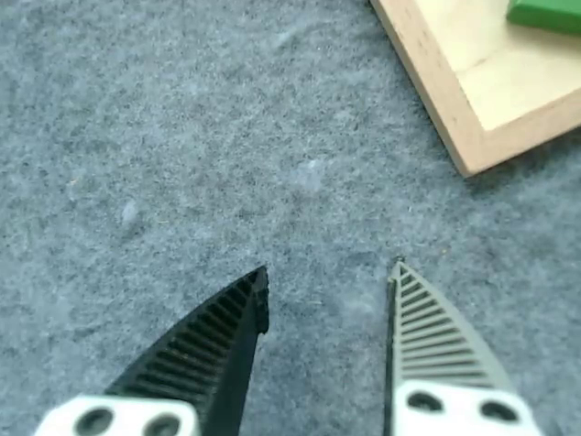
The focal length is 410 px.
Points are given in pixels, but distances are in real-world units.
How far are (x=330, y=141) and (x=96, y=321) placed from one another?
10.3cm

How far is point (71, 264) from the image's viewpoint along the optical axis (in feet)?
0.492

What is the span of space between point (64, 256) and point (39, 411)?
5.6 centimetres

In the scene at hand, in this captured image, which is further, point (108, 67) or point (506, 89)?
point (108, 67)

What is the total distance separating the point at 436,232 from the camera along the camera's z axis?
13.0 cm

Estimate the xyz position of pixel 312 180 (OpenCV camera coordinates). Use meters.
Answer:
(0.007, -0.012, 0.137)

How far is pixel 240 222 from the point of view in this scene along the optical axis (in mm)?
141

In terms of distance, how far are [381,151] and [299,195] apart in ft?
0.099

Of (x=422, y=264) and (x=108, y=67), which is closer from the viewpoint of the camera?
(x=422, y=264)

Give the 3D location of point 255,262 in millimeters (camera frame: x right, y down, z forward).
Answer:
(-12, 15, 139)

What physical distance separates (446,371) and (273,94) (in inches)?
3.95

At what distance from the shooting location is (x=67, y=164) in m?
0.153

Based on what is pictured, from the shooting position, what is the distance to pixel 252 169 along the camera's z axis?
0.141m

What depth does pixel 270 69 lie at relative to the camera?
0.142m

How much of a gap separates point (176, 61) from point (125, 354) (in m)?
0.105

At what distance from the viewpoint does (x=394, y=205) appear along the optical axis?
13.2 cm

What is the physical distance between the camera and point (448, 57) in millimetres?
130

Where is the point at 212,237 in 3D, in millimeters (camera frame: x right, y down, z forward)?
(-27, 7, 142)

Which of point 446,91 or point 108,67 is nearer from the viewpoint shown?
point 446,91

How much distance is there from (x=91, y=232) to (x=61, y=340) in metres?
0.040

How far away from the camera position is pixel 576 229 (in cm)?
12.3
